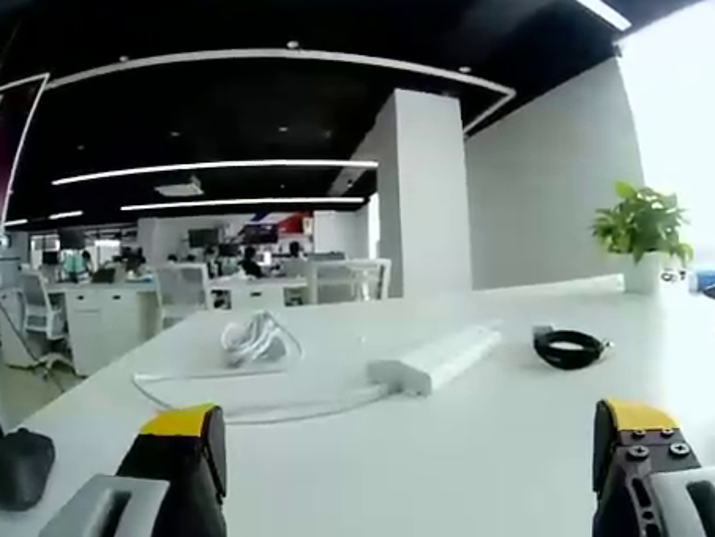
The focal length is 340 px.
From the viewpoint of this shot, is the white desk at (403, 488) under 97 millimetres away?
No.
Find the distance between the white power strip at (436, 359) and the spot at pixel (261, 471).
About 237 millimetres.
Which lies at a shorter distance from the camera: the white power strip at (436, 359) or the potted plant at (643, 232)?
The white power strip.
Is the distance from the camera to the spot at pixel (261, 471) greater than the distance to the spot at pixel (474, 117)?
No.
From the camera, how far is the spot at pixel (325, 503)?
About 166 millimetres.
Is the spot at pixel (591, 316) set back farther from the camera than the spot at pixel (657, 400)?
Yes.
Now find how far the spot at pixel (474, 117) is from the potted plant at (643, 232).
About 3053 millimetres.
What's the depth to the spot at pixel (311, 112)?
About 3508 millimetres.
